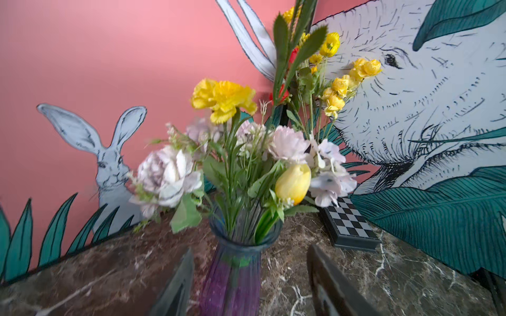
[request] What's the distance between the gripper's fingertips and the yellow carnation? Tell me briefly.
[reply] Distance is 128 mm.
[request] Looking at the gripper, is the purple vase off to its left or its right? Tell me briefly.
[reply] Left.
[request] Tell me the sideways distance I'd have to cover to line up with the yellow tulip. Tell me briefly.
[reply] 45 mm to the right, roughly.
